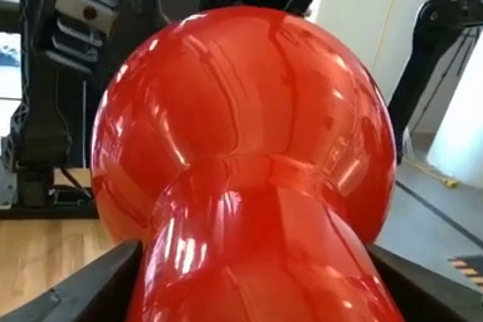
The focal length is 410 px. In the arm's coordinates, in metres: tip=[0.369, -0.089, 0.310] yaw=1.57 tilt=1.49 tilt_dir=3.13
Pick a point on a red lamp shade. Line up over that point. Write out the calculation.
Red lamp shade: at (243, 159)
Spot straight below the gripper: (241, 261)
Error right in the image ~ -0.005 m
Error up in the image ~ 0.001 m
Image right, in the arm's axes = (cos(yaw), sin(yaw)) = (cos(1.57), sin(1.57)) = (0.001, 1.000)
Image up, in the arm's axes = (-sin(yaw), cos(yaw)) = (-1.000, 0.001)
Move = error right * image right + error up * image up = -0.005 * (0.001, 1.000) + 0.001 * (-1.000, 0.001) = (-0.001, -0.005) m
Goal = tip + move = (0.369, -0.089) + (-0.001, -0.005) = (0.368, -0.094) m
Distance to move = sqrt((-0.001)**2 + (-0.005)**2) = 0.005 m
Lined up before the move (within 0.02 m)? 0.005 < 0.02, so yes
